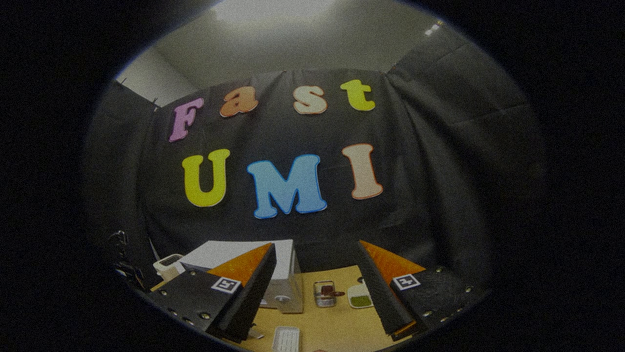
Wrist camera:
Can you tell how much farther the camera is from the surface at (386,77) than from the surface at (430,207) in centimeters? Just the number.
16.9
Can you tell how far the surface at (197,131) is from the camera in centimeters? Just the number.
66.5
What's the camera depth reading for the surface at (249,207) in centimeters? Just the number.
68.0
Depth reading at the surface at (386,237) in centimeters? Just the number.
69.5
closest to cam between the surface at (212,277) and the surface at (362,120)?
surface at (212,277)
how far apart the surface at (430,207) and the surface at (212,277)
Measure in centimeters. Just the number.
89.0
